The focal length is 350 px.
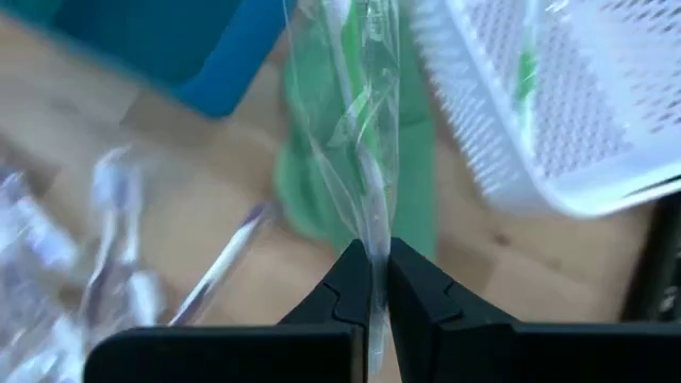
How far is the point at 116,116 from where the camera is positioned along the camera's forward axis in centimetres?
25.3

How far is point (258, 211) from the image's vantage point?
0.24 meters

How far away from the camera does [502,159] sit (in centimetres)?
19.7

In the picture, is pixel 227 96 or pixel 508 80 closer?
pixel 227 96

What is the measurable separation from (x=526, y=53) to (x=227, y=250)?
26.1cm

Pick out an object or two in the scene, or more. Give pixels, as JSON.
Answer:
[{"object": "clear wrapper", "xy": [356, 117]}]

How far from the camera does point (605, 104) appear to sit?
0.25 metres

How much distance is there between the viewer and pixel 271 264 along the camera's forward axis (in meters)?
0.23

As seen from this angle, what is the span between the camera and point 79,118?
253 millimetres

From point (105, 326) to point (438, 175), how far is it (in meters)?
0.24

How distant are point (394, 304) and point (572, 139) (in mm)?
231

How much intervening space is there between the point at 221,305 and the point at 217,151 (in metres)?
0.11

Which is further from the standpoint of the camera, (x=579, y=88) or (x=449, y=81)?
(x=579, y=88)

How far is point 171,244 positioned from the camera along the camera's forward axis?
9.23 inches

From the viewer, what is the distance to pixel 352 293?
6.9cm

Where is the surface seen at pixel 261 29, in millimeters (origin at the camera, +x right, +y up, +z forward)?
(-58, 108, 229)

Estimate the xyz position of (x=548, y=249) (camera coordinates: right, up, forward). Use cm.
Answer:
(13.9, -4.0, 23.8)

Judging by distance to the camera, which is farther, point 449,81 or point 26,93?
point 26,93
